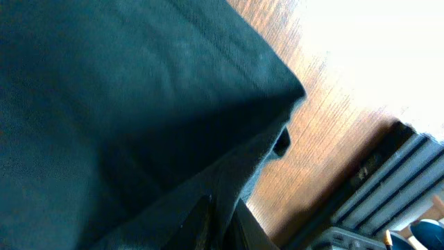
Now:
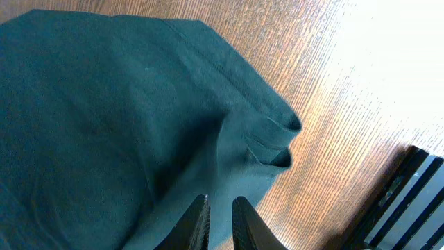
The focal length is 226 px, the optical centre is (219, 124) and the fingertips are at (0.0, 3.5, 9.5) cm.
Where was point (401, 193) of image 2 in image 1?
[377, 173]
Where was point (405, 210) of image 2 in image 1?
[377, 189]
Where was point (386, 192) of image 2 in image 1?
[360, 169]
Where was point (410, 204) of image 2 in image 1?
[383, 182]
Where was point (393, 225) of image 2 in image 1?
[363, 203]
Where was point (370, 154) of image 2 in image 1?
[350, 130]
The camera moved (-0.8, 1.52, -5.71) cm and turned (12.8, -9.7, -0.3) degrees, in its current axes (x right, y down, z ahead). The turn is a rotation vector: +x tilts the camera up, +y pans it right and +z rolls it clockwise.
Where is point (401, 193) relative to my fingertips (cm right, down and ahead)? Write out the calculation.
In image 1: (377, 173)
Lens distortion: small
Corrected for the turn = (377, 173) rotated by (-12.8, 9.7, 0.3) degrees = (460, 244)
Parallax in x = 460 − 401 = 59 px
Pixels from centre = 460 − 219 = 241 px
Depth = (focal length × move right − pixels from centre × move ahead) ÷ parallax = (226 × (-0.8) − 241 × (-5.71)) ÷ 59 = (-180.8 − (-1376.11)) ÷ 59 = 1195.31 ÷ 59 = 20.3 cm
Right of the camera ≈ 16.5 cm
Down from the camera ≈ 6.3 cm
From the fingertips = (right, down, depth) − fingertips = (16.5, 6.3, 20.3) − (0.0, 3.5, 9.5) = (16.5, 2.8, 10.8) cm
Between the fingers? no
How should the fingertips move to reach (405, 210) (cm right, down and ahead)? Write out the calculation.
In image 1: (377, 189)
Lens distortion: small
Corrected for the turn = (377, 189) rotated by (-12.8, 9.7, 0.3) degrees = (465, 266)
Parallax in x = 465 − 405 = 60 px
Pixels from centre = 465 − 219 = 246 px
Depth = (focal length × move right − pixels from centre × move ahead) ÷ parallax = (226 × (-0.8) − 246 × (-5.71)) ÷ 60 = (-180.8 − (-1404.66)) ÷ 60 = 1223.86 ÷ 60 = 20.4 cm
Right of the camera ≈ 17.0 cm
Down from the camera ≈ 7.9 cm
From the fingertips = (right, down, depth) − fingertips = (17.0, 7.9, 20.4) − (0.0, 3.5, 9.5) = (17.0, 4.4, 10.9) cm
Between the fingers? no
